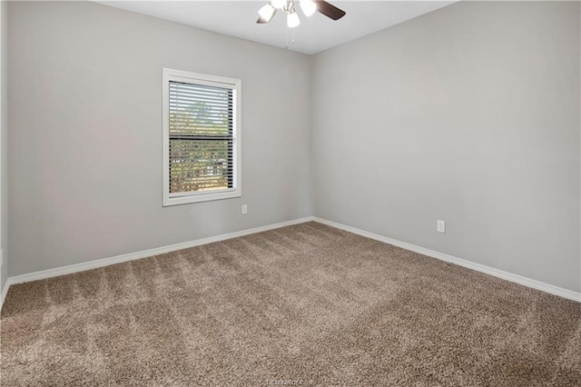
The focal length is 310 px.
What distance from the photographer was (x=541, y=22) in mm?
2477

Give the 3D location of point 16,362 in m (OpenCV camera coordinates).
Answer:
(-1.48, 0.92, 1.69)

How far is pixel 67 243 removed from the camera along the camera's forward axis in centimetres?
294

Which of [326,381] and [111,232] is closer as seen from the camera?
[326,381]

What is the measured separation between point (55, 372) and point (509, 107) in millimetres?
3684

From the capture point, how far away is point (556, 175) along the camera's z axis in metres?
2.47

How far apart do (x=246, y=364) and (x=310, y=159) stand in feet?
11.6

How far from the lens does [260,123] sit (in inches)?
167

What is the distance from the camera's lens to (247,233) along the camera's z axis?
4215mm

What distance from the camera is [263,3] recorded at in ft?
9.91

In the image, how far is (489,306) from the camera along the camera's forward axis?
232cm

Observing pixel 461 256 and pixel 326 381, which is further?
pixel 461 256

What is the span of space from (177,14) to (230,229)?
2498mm

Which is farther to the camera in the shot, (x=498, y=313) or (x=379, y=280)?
(x=379, y=280)

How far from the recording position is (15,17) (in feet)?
8.58

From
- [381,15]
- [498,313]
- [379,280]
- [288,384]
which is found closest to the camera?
[288,384]

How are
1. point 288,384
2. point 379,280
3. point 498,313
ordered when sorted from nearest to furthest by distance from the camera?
point 288,384 → point 498,313 → point 379,280

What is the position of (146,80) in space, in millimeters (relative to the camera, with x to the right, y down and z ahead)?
(-1511, -1186, 3279)

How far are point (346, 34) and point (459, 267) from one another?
9.66 feet

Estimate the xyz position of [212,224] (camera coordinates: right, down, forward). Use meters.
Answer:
(-0.97, 0.39, 3.91)

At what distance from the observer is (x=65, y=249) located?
294cm

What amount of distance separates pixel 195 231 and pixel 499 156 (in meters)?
3.26

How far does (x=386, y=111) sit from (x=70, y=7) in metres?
3.35
